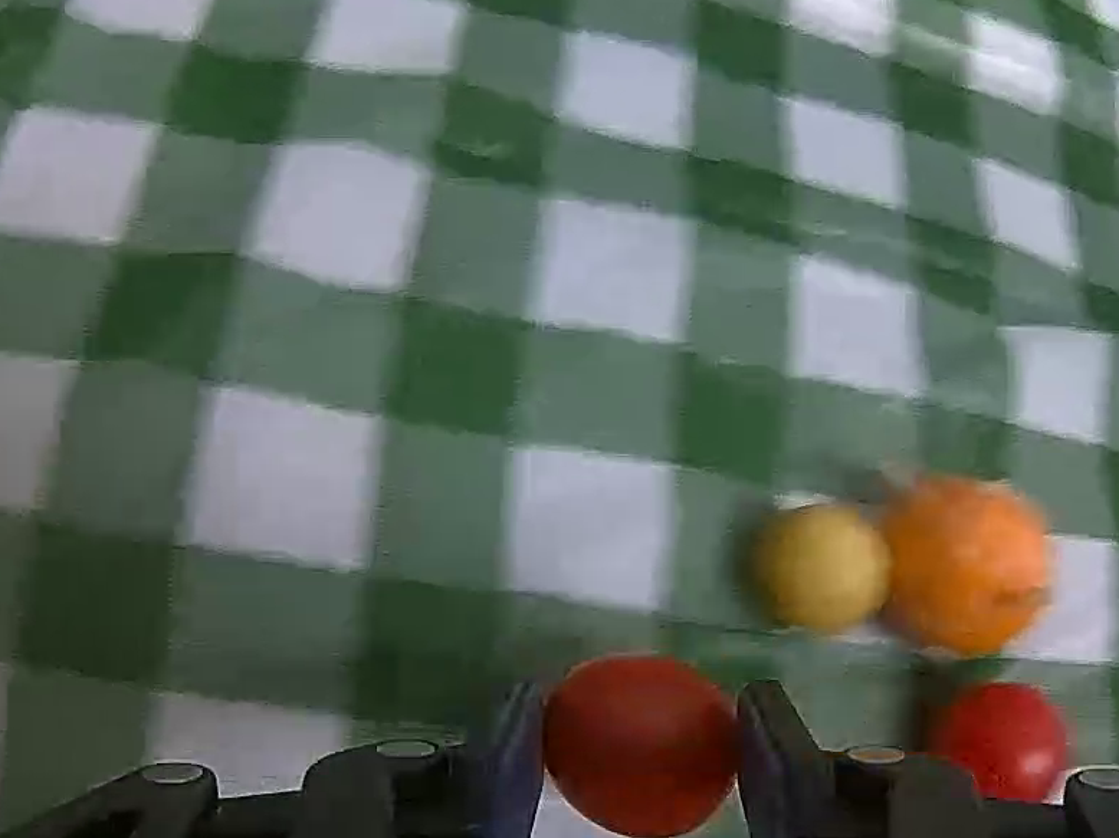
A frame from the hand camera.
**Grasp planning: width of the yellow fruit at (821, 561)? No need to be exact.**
1 inch

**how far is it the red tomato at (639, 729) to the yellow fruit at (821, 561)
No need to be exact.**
3 inches or so.

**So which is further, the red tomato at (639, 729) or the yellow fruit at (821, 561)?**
I think the yellow fruit.

